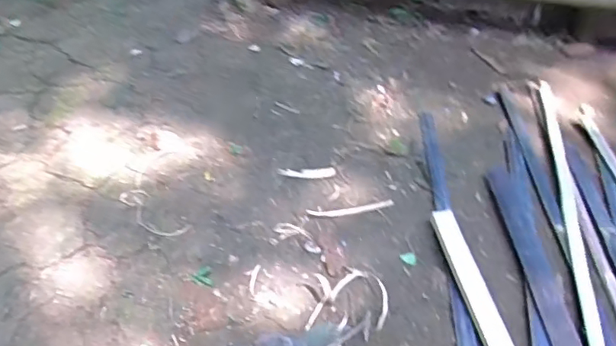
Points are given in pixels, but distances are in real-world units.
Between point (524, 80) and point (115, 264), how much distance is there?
1.041 meters

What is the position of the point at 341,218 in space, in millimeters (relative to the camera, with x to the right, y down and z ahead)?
(61, 83, 994)

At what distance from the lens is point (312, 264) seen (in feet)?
3.018

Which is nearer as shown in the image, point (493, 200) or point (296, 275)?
point (296, 275)

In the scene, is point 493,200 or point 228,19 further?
point 228,19

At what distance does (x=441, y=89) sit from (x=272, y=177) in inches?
20.54

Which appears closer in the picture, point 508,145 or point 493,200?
point 493,200

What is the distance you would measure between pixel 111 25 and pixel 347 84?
614 millimetres

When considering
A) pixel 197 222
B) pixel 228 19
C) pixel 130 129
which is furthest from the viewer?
pixel 228 19

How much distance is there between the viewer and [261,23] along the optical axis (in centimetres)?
142.0

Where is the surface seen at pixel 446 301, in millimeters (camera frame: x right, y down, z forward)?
(228, 212, 891)

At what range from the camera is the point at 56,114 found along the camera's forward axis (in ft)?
3.656

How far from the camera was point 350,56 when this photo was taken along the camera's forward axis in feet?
4.506

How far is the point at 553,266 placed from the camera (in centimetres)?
93.9

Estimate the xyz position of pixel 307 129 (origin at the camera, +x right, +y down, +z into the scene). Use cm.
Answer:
(-0.1, -9.5, 116.5)

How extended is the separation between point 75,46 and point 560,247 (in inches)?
45.01

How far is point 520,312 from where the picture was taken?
2.900 ft

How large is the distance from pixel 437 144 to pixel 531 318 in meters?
0.414

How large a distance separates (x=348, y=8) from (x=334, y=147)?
542 millimetres

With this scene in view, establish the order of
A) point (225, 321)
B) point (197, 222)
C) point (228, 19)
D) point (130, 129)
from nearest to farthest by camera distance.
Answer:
point (225, 321), point (197, 222), point (130, 129), point (228, 19)

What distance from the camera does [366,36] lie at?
142.7 cm

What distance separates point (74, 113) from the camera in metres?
1.119

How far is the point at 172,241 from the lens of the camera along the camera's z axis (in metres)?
0.930
